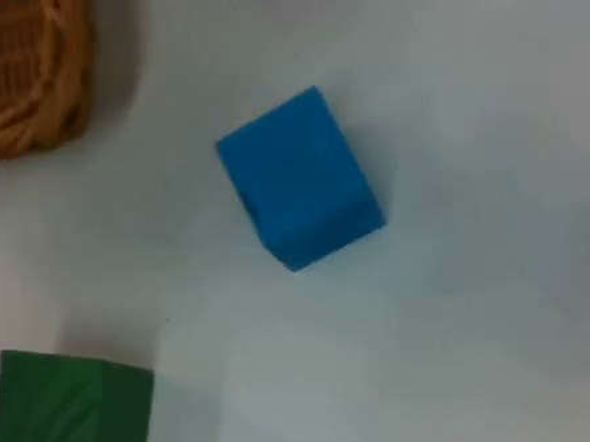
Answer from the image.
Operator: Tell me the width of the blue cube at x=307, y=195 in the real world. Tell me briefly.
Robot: I'd say 48 mm.
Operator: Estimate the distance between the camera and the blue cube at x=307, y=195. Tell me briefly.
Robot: Around 323 mm.
